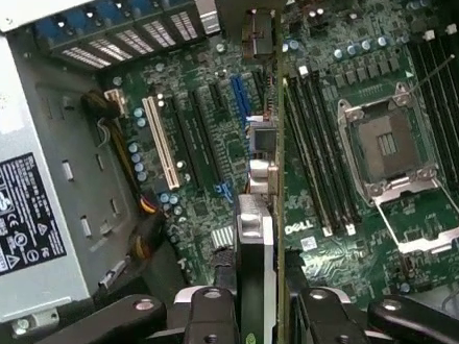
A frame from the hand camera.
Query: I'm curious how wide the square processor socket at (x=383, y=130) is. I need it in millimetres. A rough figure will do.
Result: approx. 77 millimeters
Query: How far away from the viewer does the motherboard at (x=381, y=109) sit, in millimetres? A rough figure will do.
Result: approx. 377 millimeters
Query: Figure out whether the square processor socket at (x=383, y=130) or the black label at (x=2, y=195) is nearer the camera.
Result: the black label
